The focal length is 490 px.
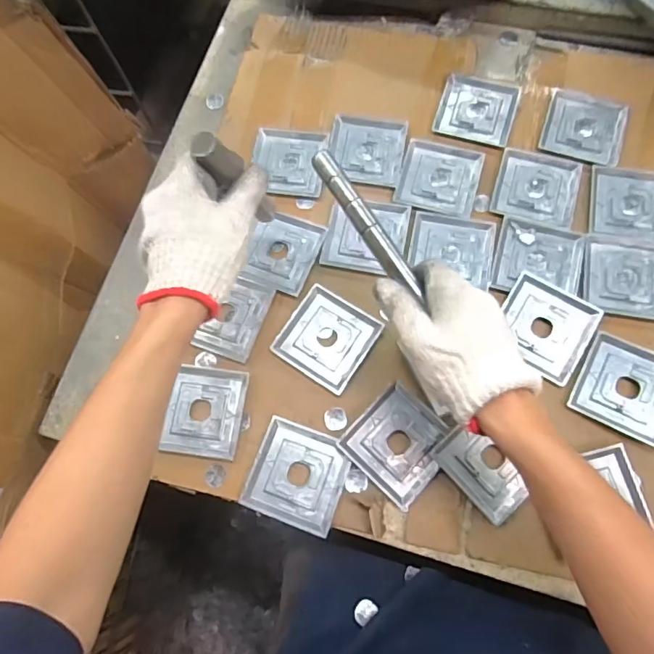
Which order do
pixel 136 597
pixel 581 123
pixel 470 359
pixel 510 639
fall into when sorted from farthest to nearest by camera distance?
pixel 136 597 → pixel 581 123 → pixel 510 639 → pixel 470 359

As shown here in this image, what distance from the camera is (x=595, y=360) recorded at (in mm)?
497

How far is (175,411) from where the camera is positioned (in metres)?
0.509

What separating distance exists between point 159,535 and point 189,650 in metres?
0.403

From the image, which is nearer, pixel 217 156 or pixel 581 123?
pixel 217 156

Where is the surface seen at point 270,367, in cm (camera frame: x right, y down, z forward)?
(-6.0, 4.3, 51.8)

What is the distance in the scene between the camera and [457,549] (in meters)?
0.458

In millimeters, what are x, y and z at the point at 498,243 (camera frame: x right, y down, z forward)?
(191, -93, 545)

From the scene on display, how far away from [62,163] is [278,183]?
0.342 m

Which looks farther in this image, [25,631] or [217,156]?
[217,156]

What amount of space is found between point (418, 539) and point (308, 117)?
50.4cm

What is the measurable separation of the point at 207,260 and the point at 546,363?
349mm

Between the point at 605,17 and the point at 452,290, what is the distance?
0.514 metres

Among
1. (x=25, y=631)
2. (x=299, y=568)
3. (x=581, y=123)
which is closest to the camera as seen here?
(x=25, y=631)

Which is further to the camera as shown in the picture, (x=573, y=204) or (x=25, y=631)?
(x=573, y=204)

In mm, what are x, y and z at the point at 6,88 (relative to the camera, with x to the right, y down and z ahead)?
(-382, -285, 584)

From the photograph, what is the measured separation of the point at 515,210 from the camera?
55.8 cm

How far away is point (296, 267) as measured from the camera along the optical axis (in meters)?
0.549

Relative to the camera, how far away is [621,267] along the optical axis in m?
0.527

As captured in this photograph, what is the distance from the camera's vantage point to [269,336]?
52.8 centimetres

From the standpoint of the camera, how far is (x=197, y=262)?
0.379 m

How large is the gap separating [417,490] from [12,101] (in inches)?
25.77

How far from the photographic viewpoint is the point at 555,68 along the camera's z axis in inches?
24.57
